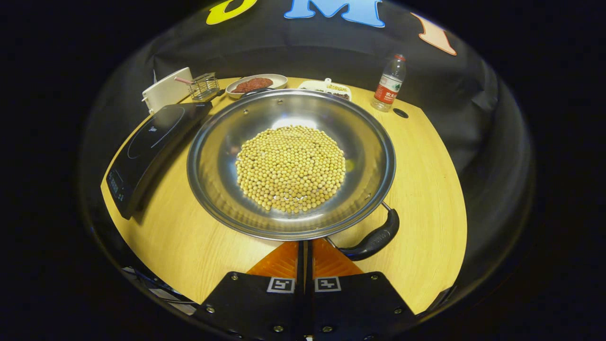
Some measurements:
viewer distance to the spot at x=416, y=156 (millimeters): 271
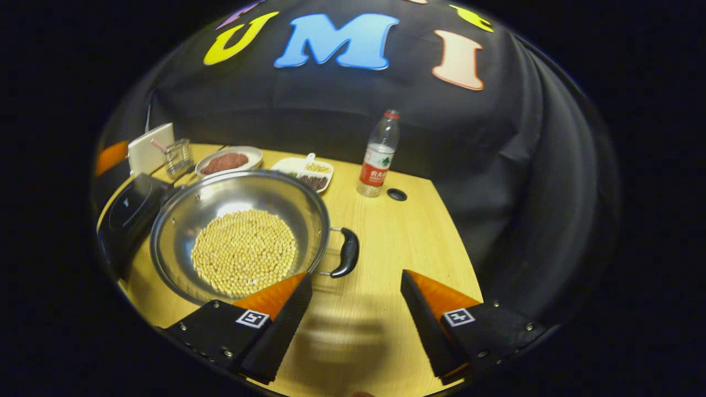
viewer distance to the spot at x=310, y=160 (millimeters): 485
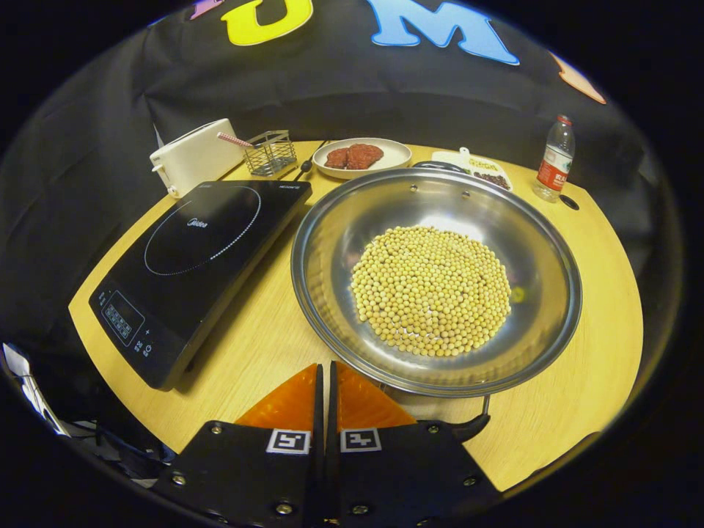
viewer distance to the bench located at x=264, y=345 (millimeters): 207
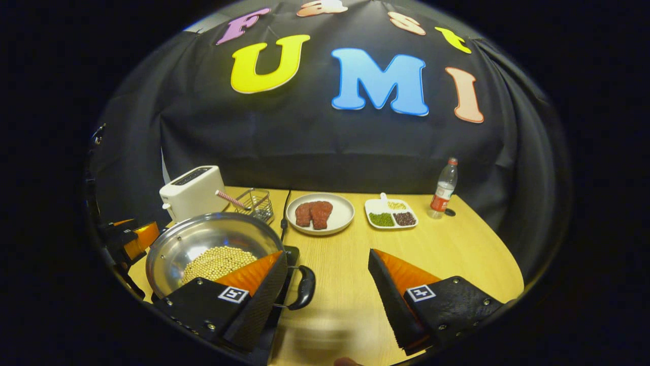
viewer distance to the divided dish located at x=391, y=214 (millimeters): 476
